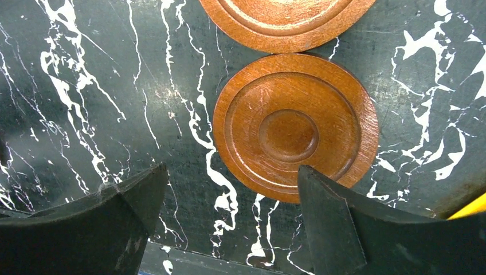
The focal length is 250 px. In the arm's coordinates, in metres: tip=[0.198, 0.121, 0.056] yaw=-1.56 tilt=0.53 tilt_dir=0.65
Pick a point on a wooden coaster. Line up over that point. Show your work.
Wooden coaster: at (294, 120)
Spot straight below the gripper: (248, 143)
Gap right in the picture ≈ 0.030 m
Gap up in the picture ≈ 0.021 m
Picture right, in the arm's axes = (cos(yaw), sin(yaw)) = (cos(-1.56), sin(-1.56)) = (0.011, -1.000)
Picture up, in the arm's axes = (-sin(yaw), cos(yaw)) = (1.000, 0.011)
Move = gap right · picture right + gap up · picture up = 0.030 · (0.011, -1.000) + 0.021 · (1.000, 0.011) = (0.021, -0.030) m
Goal = tip + move = (0.198, 0.121) + (0.021, -0.030) = (0.219, 0.091) m
Length of the move = √(0.021² + (-0.030)²) = 0.037 m
Lined up before moving (within 0.02 m)? 0.037 ≥ 0.02, so no
